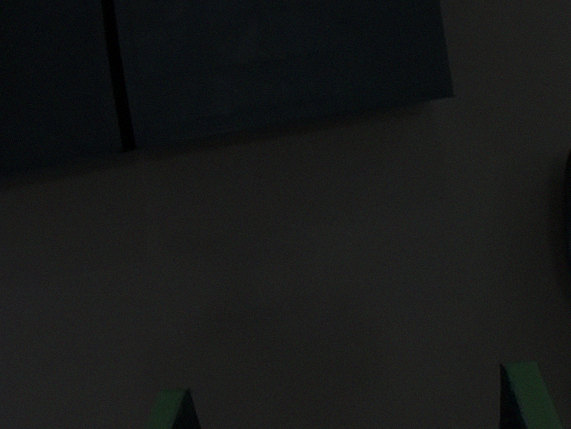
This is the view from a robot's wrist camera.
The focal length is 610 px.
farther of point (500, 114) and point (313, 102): point (500, 114)
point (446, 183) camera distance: 45 cm
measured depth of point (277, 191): 45 cm
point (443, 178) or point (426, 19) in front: point (426, 19)
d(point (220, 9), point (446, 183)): 21 cm
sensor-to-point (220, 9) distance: 38 cm
